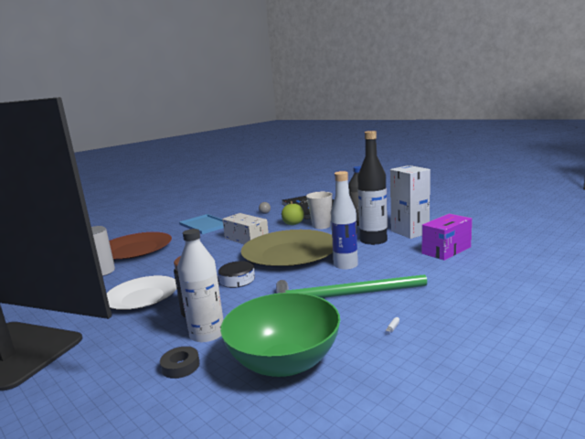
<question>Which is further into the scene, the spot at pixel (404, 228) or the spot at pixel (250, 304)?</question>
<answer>the spot at pixel (404, 228)</answer>
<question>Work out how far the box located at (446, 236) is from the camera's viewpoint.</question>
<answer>104.9cm</answer>
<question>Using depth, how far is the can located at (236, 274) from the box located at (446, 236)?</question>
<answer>50.5cm</answer>
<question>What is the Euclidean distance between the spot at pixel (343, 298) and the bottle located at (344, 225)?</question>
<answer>18.6cm</answer>
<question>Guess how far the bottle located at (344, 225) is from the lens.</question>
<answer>103.2cm</answer>
